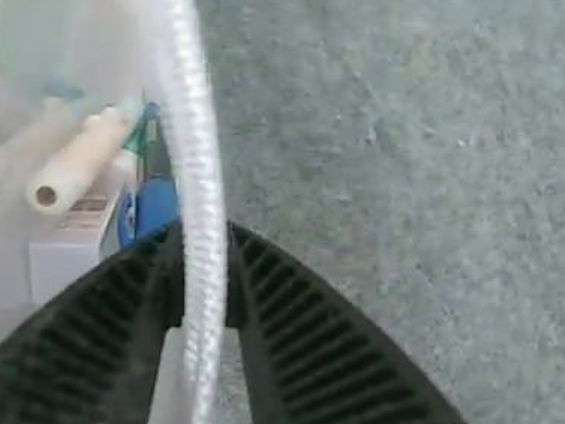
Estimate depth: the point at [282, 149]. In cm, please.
31.6 cm
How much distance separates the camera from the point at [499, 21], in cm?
34.9 cm
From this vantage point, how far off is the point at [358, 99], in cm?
32.7 cm
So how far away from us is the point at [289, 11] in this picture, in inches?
12.5 in
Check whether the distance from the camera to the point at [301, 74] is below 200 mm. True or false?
false
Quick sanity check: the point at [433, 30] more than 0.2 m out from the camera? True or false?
true
